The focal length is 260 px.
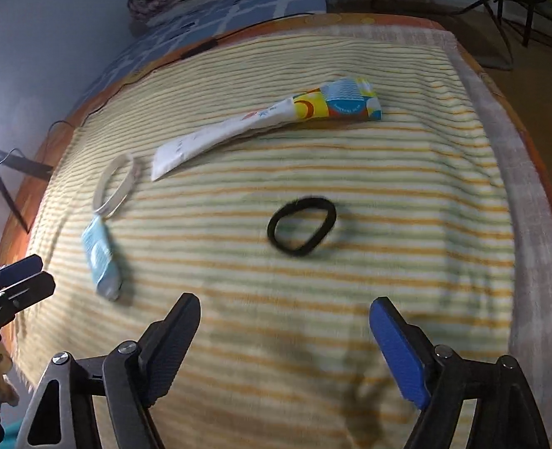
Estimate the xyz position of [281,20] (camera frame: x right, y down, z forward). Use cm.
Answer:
(0.8, -36.2, 35.1)

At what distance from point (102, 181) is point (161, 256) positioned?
5.94 inches

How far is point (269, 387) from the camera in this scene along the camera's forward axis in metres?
0.117

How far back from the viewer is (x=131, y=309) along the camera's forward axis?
161 millimetres

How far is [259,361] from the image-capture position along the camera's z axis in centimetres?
12.5

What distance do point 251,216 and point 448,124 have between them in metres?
0.167

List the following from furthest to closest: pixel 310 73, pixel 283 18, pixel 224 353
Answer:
pixel 283 18
pixel 310 73
pixel 224 353

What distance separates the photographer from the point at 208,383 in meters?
0.126

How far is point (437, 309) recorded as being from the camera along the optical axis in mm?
110

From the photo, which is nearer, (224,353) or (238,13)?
(224,353)

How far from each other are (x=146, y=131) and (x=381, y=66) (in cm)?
26.1

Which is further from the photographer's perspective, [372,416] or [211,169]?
[211,169]

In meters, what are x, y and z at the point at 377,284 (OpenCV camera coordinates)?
(0.054, 0.032, 0.127)

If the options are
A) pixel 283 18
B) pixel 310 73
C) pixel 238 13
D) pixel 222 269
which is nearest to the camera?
pixel 222 269

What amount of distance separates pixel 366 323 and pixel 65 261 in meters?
0.296

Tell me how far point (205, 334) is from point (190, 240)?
0.214ft

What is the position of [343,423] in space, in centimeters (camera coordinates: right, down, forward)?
(3.3, 10.1, 9.8)

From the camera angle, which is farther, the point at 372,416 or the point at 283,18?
the point at 283,18

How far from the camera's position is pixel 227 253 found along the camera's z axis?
15.9 centimetres

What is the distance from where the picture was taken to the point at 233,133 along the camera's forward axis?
0.181 metres

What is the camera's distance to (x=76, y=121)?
1.550 feet

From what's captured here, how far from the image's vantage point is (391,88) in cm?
18.5

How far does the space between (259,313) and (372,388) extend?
7.4 centimetres
